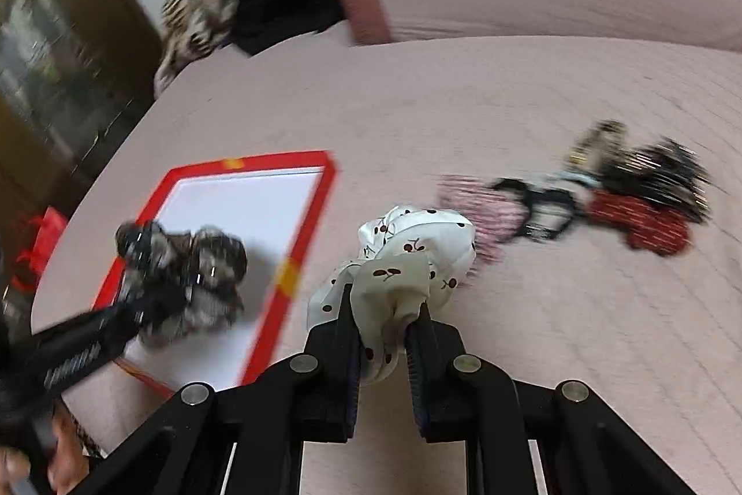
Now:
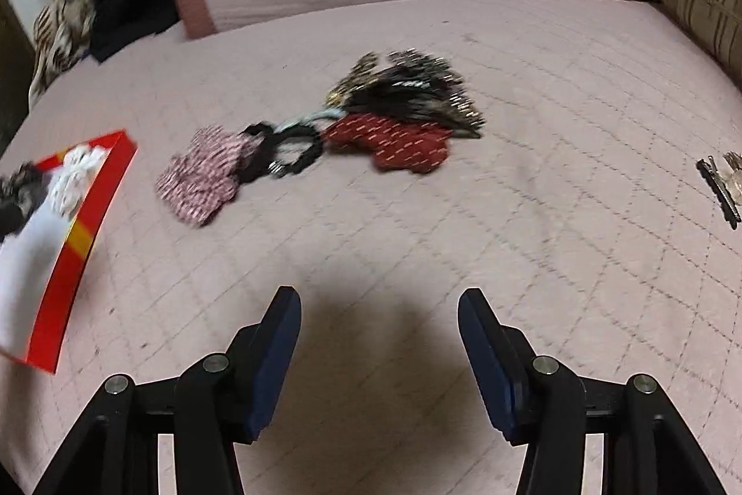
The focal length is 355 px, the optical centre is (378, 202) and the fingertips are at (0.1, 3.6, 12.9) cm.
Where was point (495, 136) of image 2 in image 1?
[713, 224]
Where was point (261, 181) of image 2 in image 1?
[519, 243]
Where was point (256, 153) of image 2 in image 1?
[524, 219]
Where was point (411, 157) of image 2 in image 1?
[660, 241]
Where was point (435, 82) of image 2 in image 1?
[685, 173]
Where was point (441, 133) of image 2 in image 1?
[681, 219]
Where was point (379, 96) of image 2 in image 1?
[641, 179]
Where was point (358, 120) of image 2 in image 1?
[618, 198]
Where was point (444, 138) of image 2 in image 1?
[684, 225]
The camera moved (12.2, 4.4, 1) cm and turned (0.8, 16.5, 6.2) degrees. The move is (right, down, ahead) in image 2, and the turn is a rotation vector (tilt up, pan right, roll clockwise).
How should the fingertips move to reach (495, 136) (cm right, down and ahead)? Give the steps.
Same point in image 1: (713, 224)
Lens distortion: noticeable, but triangulation still works here
Without the rotation = (713, 224) rotated by (-0.8, -16.5, -6.2) degrees = (558, 200)
Disparity in y = 200 - 136 = 64 px
Pixels from centre = 200 - 202 = -2 px
Depth = (focal length · move down - pixels from centre · move ahead) / disparity = (355 · 4.4 - (-2) · 1) / 64 = (1562 - (-2)) / 64 = 1564 / 64 = 24.4 cm
Right of the camera ≈ 8.4 cm
Down from the camera ≈ -4.8 cm
Offset = (right, down, depth) - fingertips = (8.4, -4.8, 24.4) - (0.1, 3.6, 12.9) = (8.3, -8.4, 11.5) cm
Between the fingers? no
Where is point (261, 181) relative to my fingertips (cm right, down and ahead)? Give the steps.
Same point in image 1: (519, 243)
Lens distortion: too large to triangulate
Estimated depth ≈ 26.4 cm
Right of the camera ≈ -9.0 cm
Down from the camera ≈ -1.7 cm
Offset = (right, down, depth) - fingertips = (-9.0, -1.7, 26.4) - (0.1, 3.6, 12.9) = (-9.1, -5.3, 13.5) cm
Between the fingers? no
